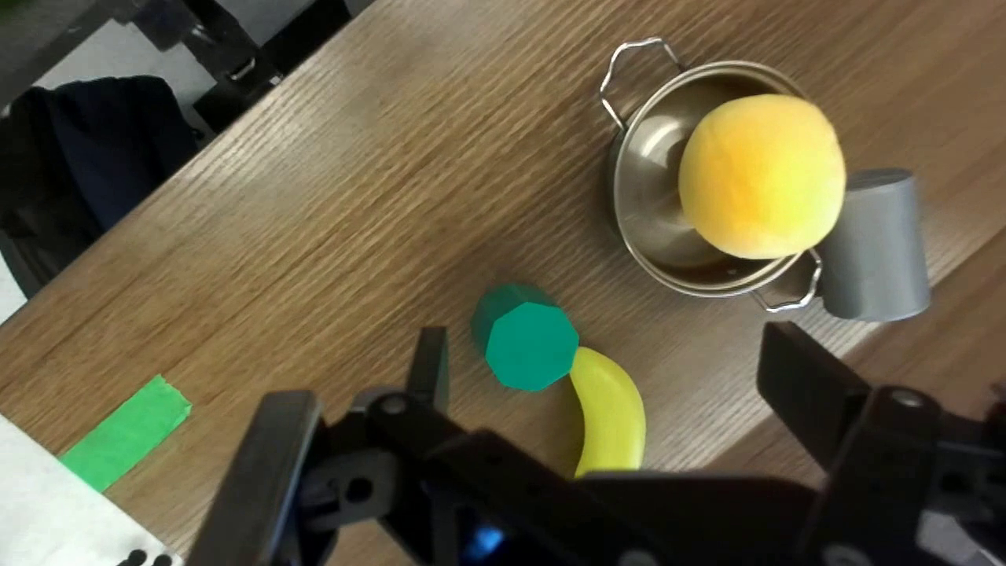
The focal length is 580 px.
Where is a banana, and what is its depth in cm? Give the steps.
Position in the image: (614, 417)
Endpoints: (582, 411), (644, 408)
Size in the image = √((644 - 582)² + (411 - 408)²) = 62 px
True size ≈ 3.0 cm
Distance from the camera = focal length · true size / size in the image = 580 · 3.0 / 62 = 28.1 cm
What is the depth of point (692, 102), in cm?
26.7
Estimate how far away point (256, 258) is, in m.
0.265
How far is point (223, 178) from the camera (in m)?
0.255
